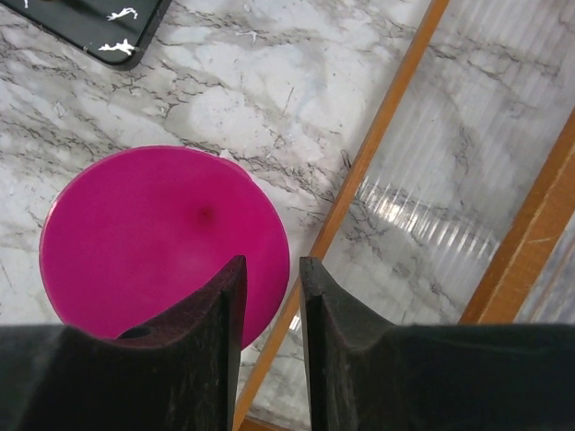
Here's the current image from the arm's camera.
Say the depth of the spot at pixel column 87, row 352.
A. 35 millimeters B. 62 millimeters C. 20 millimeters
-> A. 35 millimeters
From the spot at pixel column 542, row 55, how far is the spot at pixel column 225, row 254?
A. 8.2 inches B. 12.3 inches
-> B. 12.3 inches
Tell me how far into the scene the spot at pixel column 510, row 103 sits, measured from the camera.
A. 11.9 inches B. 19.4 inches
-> A. 11.9 inches
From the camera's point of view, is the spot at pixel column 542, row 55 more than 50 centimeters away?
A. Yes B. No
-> B. No
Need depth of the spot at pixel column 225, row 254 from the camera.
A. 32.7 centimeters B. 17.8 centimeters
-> B. 17.8 centimeters
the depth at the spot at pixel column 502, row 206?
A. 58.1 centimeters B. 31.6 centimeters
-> B. 31.6 centimeters
